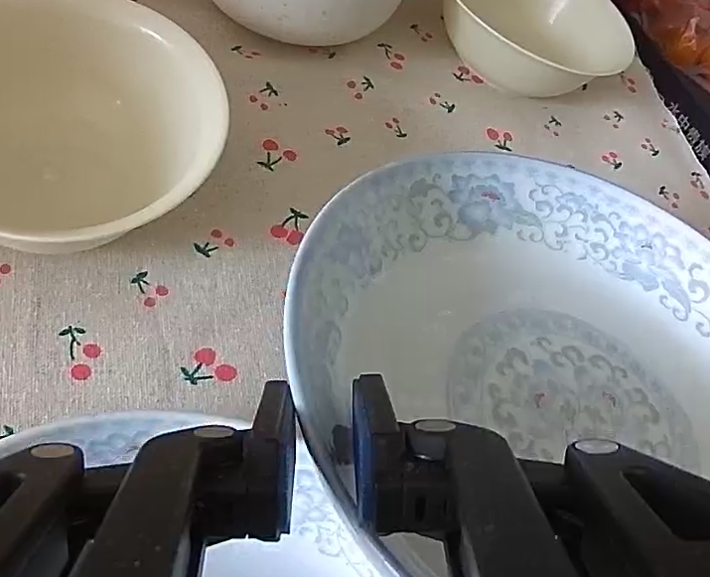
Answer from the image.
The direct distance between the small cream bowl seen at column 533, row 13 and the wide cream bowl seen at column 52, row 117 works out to 269 millimeters.
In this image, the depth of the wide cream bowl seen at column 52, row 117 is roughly 258 millimeters.
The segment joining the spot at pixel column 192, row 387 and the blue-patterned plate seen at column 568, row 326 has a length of 117 millimeters.
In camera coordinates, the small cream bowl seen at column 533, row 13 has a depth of 389 millimeters.
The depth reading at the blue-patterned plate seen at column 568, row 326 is 215 millimeters.
